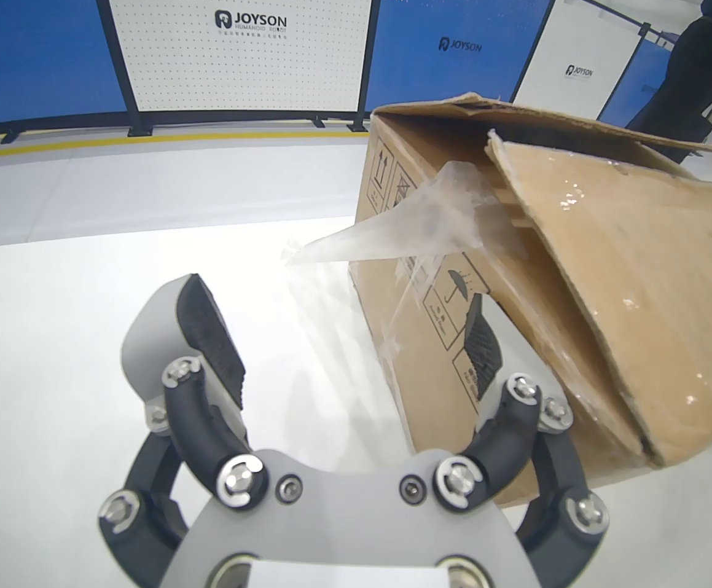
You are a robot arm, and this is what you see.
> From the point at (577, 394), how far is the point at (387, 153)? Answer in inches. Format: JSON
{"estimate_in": 6.9}
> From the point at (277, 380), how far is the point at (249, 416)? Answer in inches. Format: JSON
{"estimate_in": 1.3}
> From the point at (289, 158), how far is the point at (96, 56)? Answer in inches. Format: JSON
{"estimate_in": 45.5}
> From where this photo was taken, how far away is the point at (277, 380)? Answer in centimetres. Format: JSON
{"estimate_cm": 23.8}
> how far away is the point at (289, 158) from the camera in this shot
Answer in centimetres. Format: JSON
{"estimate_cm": 181.9}
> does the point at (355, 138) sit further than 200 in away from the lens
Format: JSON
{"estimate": false}
